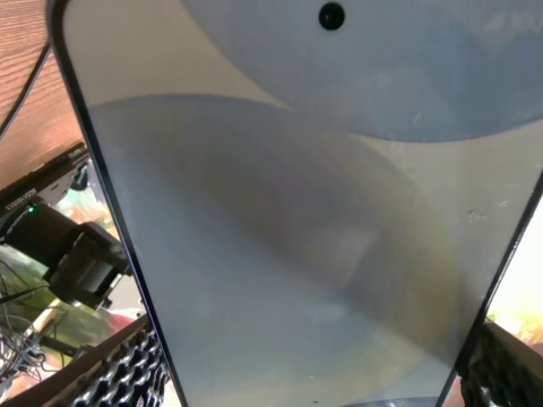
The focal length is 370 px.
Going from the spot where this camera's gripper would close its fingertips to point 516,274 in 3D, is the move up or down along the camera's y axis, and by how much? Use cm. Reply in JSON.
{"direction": "down", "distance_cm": 19.1}

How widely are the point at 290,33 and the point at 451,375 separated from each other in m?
0.085

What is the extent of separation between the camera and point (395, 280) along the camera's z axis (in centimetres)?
7.1

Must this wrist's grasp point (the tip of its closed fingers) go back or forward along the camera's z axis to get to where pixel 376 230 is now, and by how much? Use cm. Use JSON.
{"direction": "back", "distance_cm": 2.9}

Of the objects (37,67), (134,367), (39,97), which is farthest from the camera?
(39,97)

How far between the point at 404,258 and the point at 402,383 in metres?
0.041

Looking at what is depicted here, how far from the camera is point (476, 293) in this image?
7.1 cm

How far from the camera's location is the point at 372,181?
2.39 inches

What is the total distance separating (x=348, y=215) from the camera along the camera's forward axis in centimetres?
6.5

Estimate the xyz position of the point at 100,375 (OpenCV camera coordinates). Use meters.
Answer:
(-0.029, 0.030, 0.065)

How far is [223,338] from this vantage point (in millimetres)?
85

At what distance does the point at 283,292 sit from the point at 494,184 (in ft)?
0.145

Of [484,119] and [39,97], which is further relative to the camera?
[39,97]

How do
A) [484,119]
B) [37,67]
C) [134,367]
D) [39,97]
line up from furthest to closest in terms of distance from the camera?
1. [39,97]
2. [37,67]
3. [134,367]
4. [484,119]

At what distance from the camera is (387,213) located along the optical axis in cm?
6.3

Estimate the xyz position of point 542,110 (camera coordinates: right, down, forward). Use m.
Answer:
(0.040, -0.014, 0.051)

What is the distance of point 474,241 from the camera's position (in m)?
0.064

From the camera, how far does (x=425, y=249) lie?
67 millimetres

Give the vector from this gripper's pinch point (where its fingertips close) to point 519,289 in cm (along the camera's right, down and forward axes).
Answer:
(81.0, 25.1, 104.3)

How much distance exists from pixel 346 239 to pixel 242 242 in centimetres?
2.0

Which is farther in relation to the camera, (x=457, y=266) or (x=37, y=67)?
(x=37, y=67)

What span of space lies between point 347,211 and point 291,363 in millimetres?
44

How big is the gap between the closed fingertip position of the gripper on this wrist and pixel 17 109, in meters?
0.395

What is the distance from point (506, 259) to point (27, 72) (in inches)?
16.19

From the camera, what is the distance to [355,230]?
0.218 feet

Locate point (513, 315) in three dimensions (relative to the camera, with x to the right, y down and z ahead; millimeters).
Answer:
(840, 392, 1205)

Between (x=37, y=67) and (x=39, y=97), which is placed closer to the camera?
(x=37, y=67)
